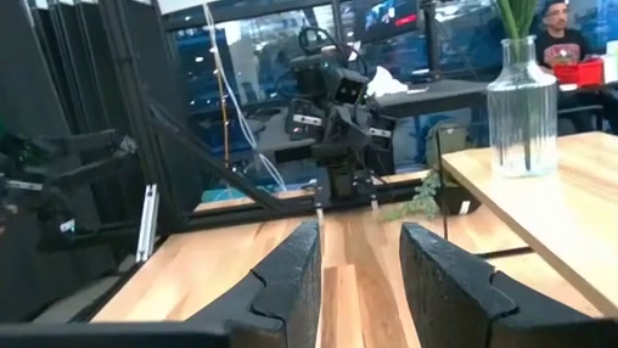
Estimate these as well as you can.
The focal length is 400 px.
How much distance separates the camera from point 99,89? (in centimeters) 267.0 centimeters
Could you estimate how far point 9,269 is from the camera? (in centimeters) 219.3 centimeters
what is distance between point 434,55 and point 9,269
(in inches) 96.0 inches
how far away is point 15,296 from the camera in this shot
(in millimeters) 2220 millimeters
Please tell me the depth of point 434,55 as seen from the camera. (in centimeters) 164.3 centimeters
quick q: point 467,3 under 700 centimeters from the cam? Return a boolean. true
